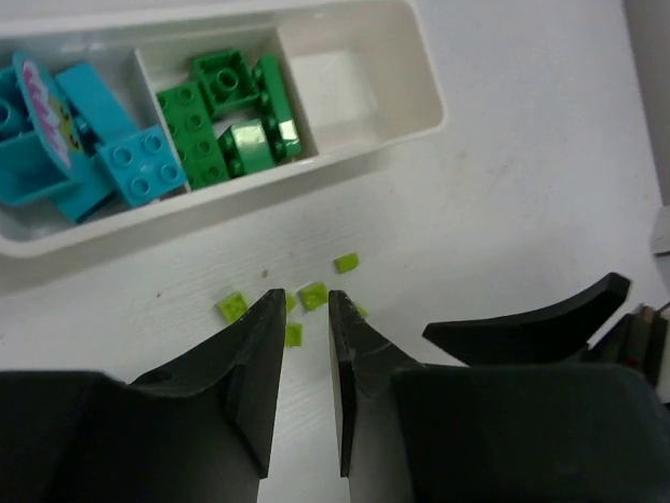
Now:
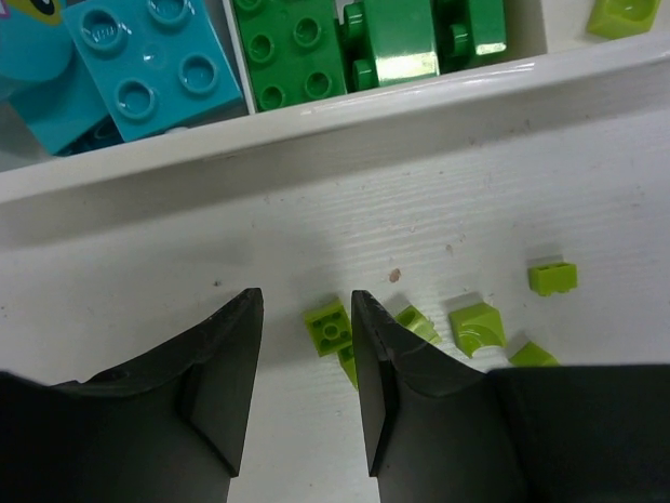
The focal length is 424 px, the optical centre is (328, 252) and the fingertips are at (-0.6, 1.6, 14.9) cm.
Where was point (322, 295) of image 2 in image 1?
[225, 291]
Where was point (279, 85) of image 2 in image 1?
[191, 174]
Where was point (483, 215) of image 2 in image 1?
[305, 234]
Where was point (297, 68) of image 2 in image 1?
[200, 165]
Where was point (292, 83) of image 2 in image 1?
[198, 173]
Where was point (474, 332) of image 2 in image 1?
[313, 297]
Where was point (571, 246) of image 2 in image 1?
[351, 244]
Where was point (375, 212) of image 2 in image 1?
[248, 239]
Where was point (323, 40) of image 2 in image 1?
[213, 150]
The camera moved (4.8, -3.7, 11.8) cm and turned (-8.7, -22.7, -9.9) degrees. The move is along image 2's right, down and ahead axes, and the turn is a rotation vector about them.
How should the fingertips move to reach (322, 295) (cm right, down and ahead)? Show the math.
Same point in image 1: (225, 291)
Lens distortion: small
Corrected for the turn = (225, 291) rotated by (8.7, 22.7, 9.9) degrees = (396, 222)
Disparity in x = 396 - 322 = 74 px
Pixels from centre = 396 - 328 = 68 px
Depth = (focal length × move right - pixels from centre × move ahead) / disparity = (424 × 4.8 - 68 × 11.8) / 74 = (2035.2 - 802.4) / 74 = 1232.8 / 74 = 16.7 cm
Right of the camera = (x - centre x) × depth / focal length = (322 - 328) × 16.7 / 424 = -0.2 cm
Down from the camera = (y - centre y) × depth / focal length = (295 - 252) × 16.7 / 424 = 1.7 cm
Offset = (right, down, depth) - fingertips = (-0.2, 1.7, 16.7) - (-0.6, 1.6, 14.9) = (0.4, 0.1, 1.8) cm
Would closing now pinch that exact spot? maybe
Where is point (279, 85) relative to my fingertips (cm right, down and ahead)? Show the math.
Same point in image 1: (191, 174)
Lens distortion: small
Corrected for the turn = (191, 174) rotated by (8.7, 22.7, 9.9) degrees = (382, 101)
Disparity in x = 382 - 279 = 103 px
Pixels from centre = 382 - 328 = 54 px
Depth = (focal length × move right - pixels from centre × move ahead) / disparity = (424 × 4.8 - 54 × 11.8) / 103 = (2035.2 - 637.2) / 103 = 1398 / 103 = 13.6 cm
Right of the camera = (x - centre x) × depth / focal length = (279 - 328) × 13.6 / 424 = -1.6 cm
Down from the camera = (y - centre y) × depth / focal length = (85 - 252) × 13.6 / 424 = -5.4 cm
Offset = (right, down, depth) - fingertips = (-1.6, -5.4, 13.6) - (-0.6, 1.6, 14.9) = (-1.0, -7.0, -1.3) cm
Would closing now pinch that exact spot? no
